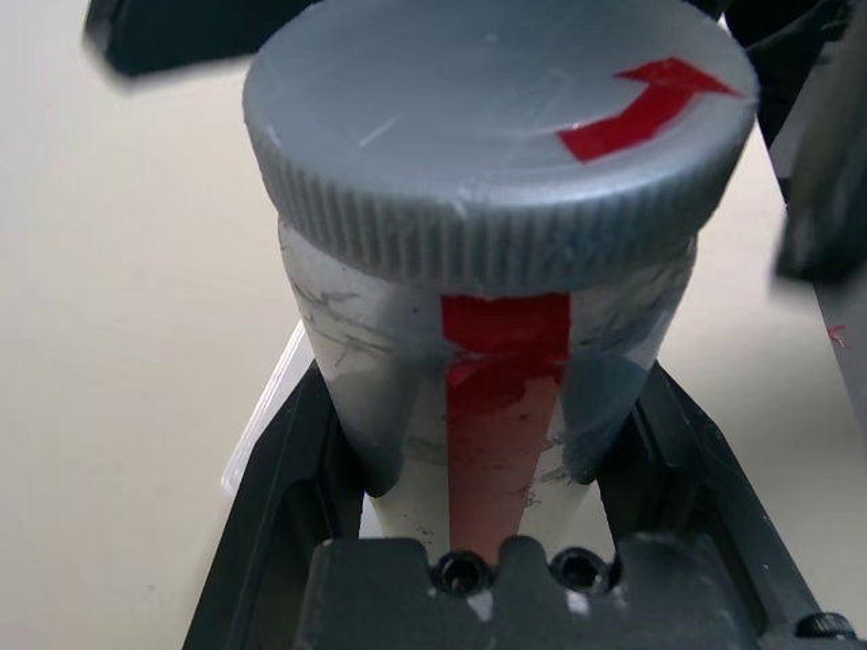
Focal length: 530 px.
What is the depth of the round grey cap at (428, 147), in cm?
5.2
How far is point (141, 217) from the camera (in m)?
0.357
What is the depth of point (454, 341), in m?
0.060
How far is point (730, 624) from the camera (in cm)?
5.5
